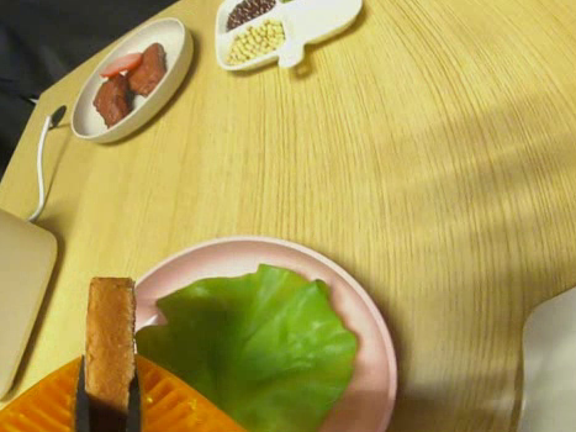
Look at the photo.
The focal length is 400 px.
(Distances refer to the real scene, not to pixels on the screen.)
pixel (139, 19) to pixel (47, 214) dist ... 52.8 centimetres
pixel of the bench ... not in the image
green leaf position in the image ... (259, 346)
pink plate pixel ... (371, 331)
